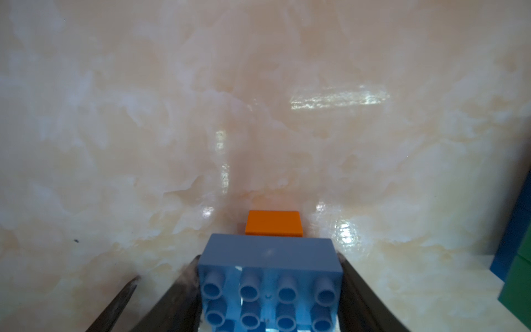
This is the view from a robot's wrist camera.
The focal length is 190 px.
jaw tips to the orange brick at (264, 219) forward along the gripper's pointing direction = 2.3 centimetres
